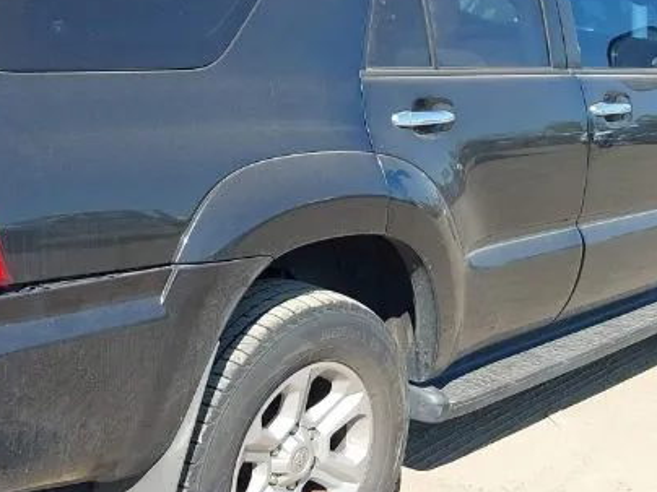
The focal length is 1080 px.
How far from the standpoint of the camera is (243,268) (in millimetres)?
2471

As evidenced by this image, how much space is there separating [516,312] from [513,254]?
0.70 feet

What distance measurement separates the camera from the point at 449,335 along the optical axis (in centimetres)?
317

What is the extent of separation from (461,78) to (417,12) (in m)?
0.24

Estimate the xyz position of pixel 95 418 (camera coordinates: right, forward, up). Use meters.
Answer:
(-0.50, 2.27, -0.37)

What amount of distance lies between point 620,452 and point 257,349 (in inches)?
76.3

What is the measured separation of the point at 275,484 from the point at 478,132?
1142mm

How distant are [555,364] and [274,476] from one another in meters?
1.21

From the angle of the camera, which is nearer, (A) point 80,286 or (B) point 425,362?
(A) point 80,286

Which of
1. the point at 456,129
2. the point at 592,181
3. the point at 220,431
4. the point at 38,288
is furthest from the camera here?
the point at 592,181

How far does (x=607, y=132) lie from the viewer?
12.0 ft

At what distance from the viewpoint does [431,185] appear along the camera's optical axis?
9.71 ft

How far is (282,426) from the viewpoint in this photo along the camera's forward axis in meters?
2.76

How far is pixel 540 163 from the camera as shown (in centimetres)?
335

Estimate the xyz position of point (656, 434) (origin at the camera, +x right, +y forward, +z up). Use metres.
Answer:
(1.21, 4.19, -0.70)

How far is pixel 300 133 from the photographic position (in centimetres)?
261

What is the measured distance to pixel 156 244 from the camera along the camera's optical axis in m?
2.29

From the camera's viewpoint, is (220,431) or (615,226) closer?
(220,431)

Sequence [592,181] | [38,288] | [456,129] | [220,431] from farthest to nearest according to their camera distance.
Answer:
[592,181], [456,129], [220,431], [38,288]

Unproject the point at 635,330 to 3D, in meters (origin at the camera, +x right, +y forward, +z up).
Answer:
(1.09, 4.02, -0.30)

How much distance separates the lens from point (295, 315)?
265cm

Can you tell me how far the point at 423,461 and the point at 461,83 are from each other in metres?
1.38
